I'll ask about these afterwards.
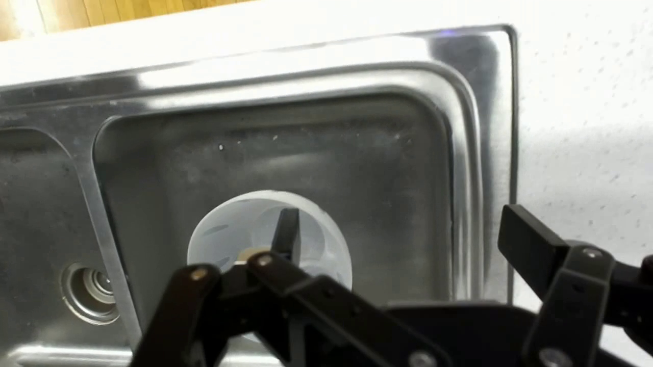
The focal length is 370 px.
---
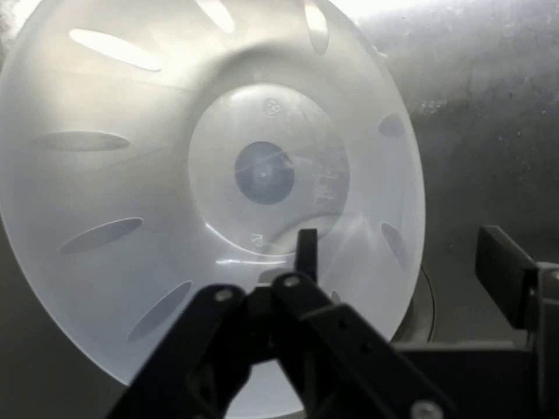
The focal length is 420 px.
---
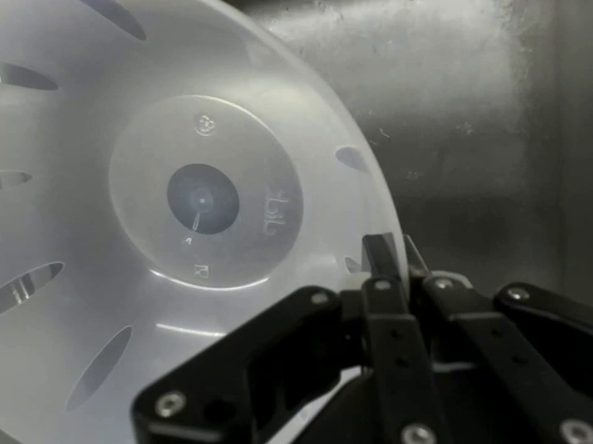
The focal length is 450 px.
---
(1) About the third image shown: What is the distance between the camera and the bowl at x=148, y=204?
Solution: 24.2 centimeters
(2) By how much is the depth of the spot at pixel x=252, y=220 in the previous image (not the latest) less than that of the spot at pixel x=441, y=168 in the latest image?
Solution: 8.2 centimeters
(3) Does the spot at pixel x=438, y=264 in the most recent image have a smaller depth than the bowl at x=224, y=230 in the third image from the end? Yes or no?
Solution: no
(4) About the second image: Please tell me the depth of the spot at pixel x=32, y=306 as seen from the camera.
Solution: 28.2 centimeters
